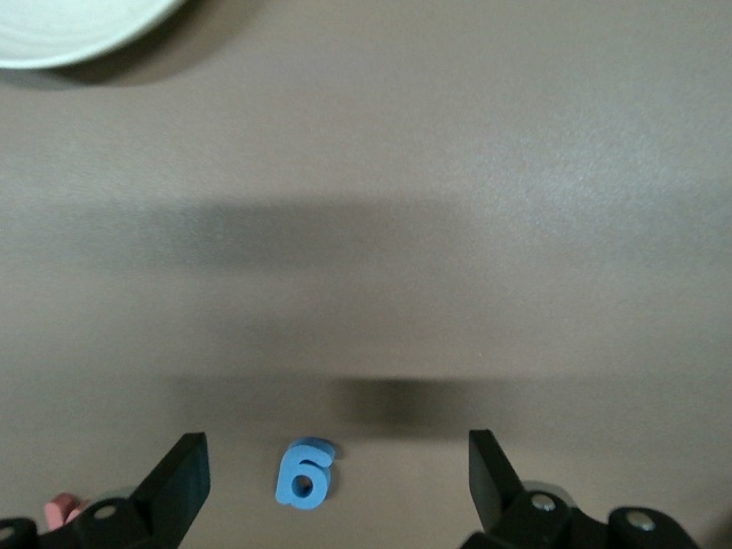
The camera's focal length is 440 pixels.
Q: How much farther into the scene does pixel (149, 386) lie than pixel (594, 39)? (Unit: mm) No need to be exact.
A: around 42 millimetres
